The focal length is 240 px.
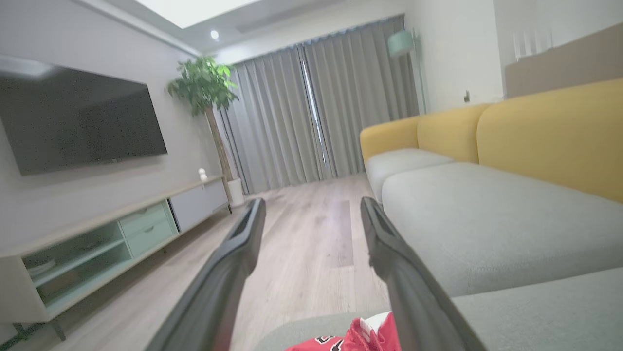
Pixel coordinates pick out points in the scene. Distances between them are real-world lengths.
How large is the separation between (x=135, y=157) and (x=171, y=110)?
3.061 ft

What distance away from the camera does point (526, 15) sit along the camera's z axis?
142.5 centimetres

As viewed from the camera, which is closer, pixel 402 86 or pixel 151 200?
pixel 151 200

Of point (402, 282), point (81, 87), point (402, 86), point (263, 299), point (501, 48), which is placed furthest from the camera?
point (402, 86)

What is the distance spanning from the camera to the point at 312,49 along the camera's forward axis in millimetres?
3439

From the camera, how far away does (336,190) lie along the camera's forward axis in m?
2.928

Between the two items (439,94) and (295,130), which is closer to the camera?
(439,94)

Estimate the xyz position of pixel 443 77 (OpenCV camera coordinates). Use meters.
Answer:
(1.363, -1.121, 2.425)

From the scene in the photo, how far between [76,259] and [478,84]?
300.2 centimetres

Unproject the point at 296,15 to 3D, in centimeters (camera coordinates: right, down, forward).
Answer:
(-21.1, -235.4, 323.9)

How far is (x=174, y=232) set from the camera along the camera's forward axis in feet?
6.567

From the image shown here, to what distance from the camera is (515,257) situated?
532mm

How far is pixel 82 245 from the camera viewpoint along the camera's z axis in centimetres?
153.1

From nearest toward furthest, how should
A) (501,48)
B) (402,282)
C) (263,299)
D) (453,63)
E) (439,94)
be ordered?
1. (402,282)
2. (263,299)
3. (501,48)
4. (453,63)
5. (439,94)

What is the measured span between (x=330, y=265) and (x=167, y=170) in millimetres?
2117

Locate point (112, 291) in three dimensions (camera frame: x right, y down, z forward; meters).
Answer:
(-1.376, 0.727, 1.584)

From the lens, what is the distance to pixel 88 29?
1.889 m

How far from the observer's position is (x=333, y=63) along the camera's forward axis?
3440 mm

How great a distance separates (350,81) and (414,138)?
1423 millimetres

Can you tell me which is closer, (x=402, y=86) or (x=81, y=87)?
(x=81, y=87)

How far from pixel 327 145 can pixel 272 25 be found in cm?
187.5

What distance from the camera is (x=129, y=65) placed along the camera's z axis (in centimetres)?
225.5

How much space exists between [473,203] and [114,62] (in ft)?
9.656
